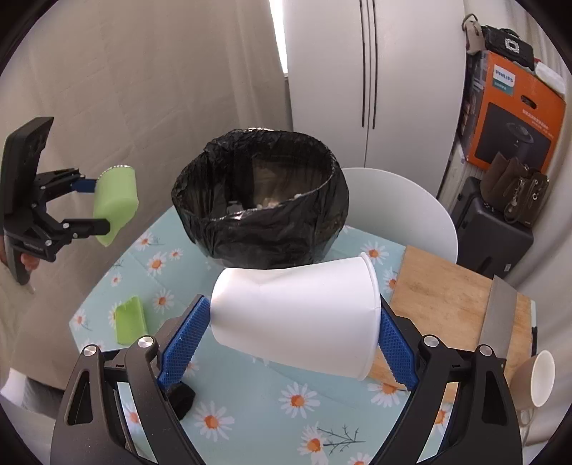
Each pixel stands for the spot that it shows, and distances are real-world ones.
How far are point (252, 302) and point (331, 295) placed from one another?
0.132ft

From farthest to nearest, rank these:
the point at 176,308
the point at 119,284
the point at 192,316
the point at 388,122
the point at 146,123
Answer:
the point at 388,122
the point at 146,123
the point at 119,284
the point at 176,308
the point at 192,316

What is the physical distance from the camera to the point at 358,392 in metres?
0.241

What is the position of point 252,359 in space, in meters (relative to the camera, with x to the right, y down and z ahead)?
(-0.049, 0.183, 0.293)

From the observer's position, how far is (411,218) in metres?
0.425

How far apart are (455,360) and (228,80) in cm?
108.2

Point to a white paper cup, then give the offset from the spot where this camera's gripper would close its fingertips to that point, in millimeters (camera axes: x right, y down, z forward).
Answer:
(297, 315), offset (5, 1, -27)

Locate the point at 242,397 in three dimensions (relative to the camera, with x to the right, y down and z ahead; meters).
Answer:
(-0.061, 0.231, 0.252)

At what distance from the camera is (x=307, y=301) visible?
10.4cm

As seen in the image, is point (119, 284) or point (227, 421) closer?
point (227, 421)

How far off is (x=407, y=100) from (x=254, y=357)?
1240mm

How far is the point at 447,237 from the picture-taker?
36.4 cm

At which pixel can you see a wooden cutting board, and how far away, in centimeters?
(450, 304), 28.3 centimeters

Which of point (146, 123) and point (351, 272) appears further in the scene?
point (146, 123)

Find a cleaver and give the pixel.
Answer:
[497,315]

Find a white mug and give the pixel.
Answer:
(540,376)

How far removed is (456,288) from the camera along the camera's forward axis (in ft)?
0.981

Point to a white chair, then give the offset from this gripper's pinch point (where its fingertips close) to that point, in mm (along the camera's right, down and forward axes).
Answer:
(404,211), offset (264, -94, 307)

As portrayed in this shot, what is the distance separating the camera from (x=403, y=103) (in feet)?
2.834

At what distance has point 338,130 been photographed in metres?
1.197

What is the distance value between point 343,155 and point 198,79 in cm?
97.3

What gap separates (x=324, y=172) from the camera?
33.1 centimetres
